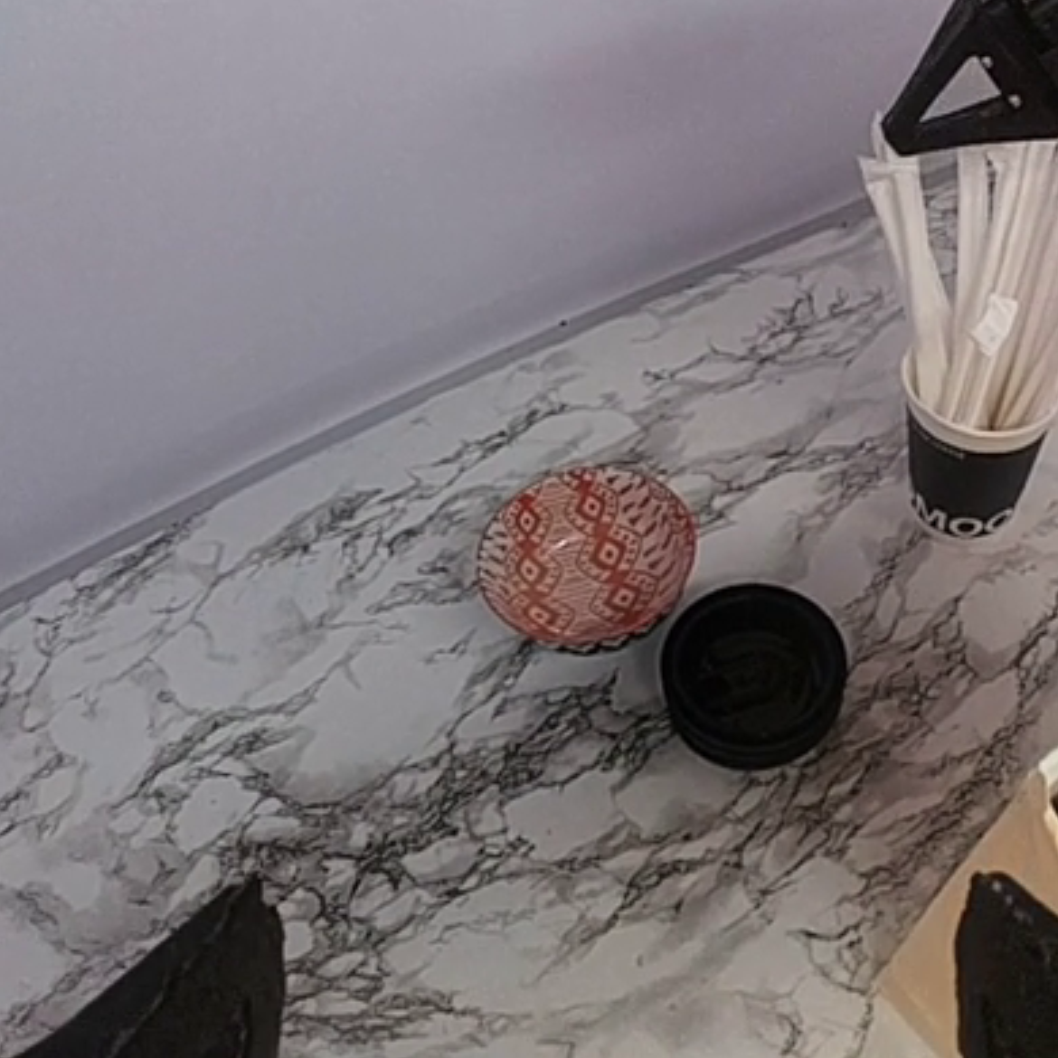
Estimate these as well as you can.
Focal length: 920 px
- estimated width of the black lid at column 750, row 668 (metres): 0.087
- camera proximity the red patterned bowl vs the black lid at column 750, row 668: black lid
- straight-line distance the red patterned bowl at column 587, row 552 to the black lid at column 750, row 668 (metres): 0.132
